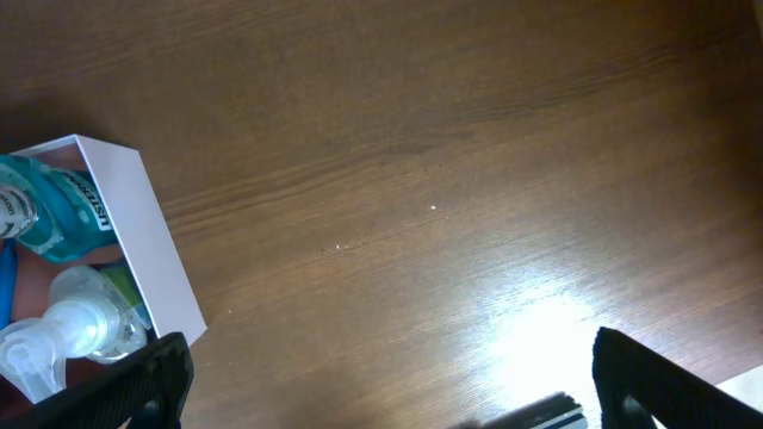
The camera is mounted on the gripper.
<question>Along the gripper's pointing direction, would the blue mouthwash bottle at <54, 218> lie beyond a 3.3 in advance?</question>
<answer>yes</answer>
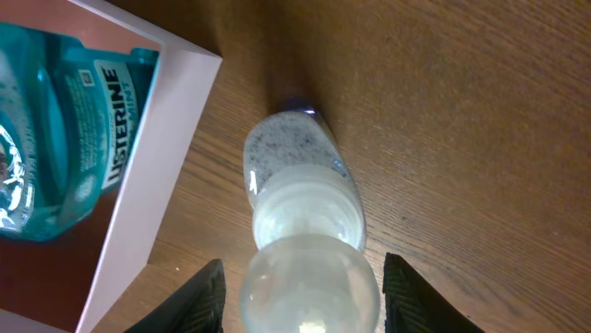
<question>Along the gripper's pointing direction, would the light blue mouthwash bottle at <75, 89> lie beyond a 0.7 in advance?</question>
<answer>yes</answer>
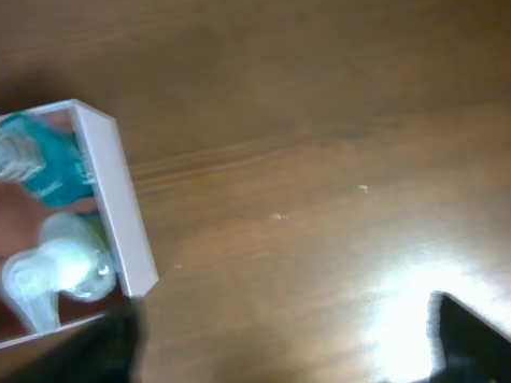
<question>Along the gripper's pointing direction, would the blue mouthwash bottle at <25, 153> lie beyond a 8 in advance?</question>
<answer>no</answer>
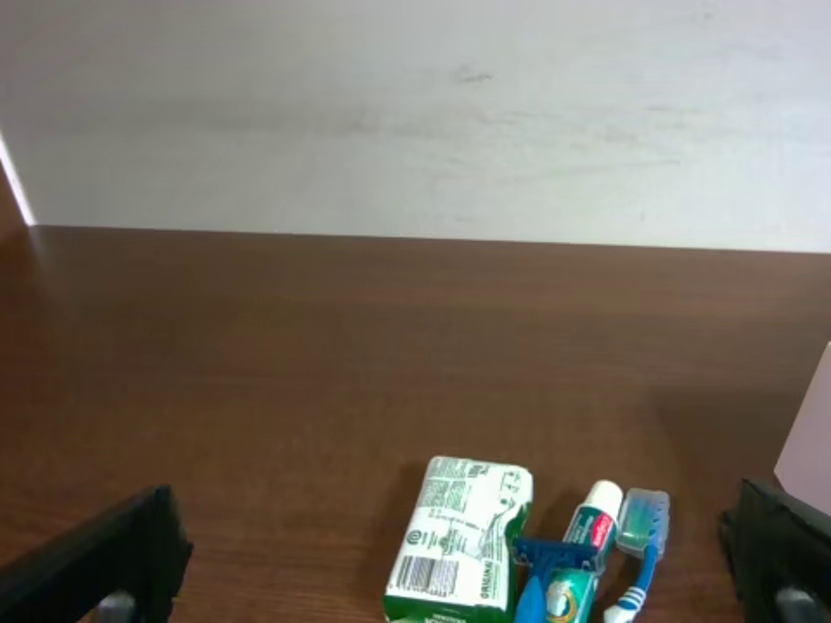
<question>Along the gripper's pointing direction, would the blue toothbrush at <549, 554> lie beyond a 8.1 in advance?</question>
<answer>no</answer>
